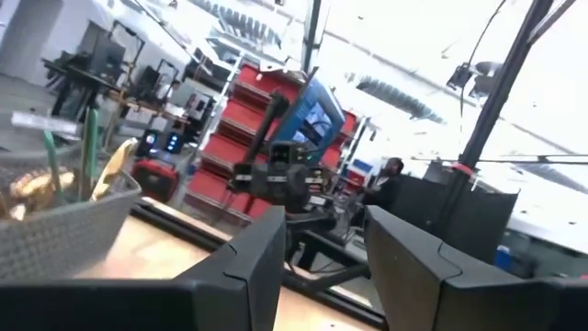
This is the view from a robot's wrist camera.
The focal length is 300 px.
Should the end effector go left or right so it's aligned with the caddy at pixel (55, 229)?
Left
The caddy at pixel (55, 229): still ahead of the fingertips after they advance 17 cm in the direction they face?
Yes
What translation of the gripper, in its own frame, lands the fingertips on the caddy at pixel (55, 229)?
30.0 cm to the left; 13.4 cm down; 20.9 cm forward
